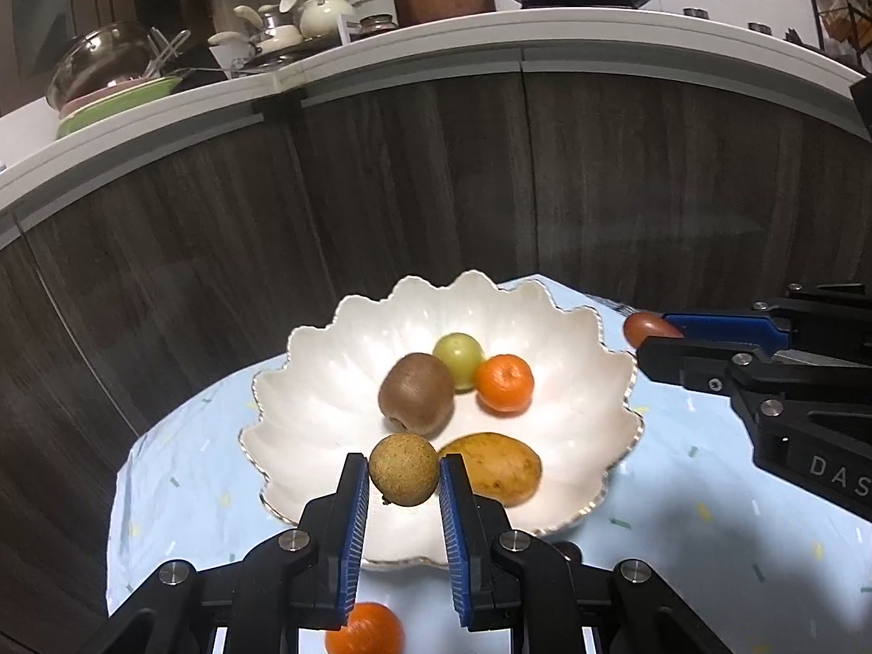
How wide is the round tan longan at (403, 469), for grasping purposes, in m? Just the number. 0.021
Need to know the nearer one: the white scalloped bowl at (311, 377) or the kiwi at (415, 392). kiwi
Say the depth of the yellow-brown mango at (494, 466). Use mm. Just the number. 243
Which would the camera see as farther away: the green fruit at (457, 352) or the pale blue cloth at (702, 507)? green fruit
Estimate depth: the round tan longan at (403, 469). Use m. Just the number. 0.114
